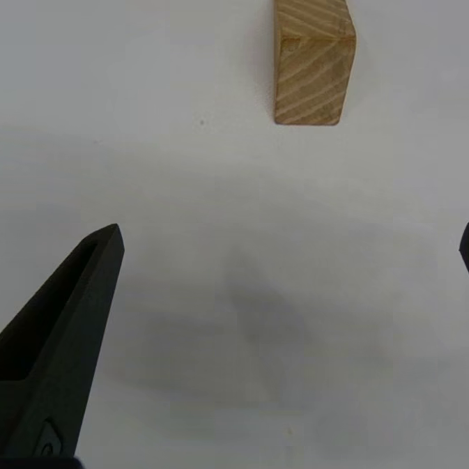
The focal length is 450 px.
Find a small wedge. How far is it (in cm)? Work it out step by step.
Location: (312, 63)
Endpoints: (274, 62), (353, 63)
Apparent size = √((353 - 274)² + (63 - 62)²) = 79 px
Physical size ≈ 2.6 cm
Distance from the camera = focal length · physical size / apparent size = 450 · 2.6 / 79 = 14.8 cm
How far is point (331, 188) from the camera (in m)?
0.174
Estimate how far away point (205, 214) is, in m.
0.173
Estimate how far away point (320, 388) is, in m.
0.188
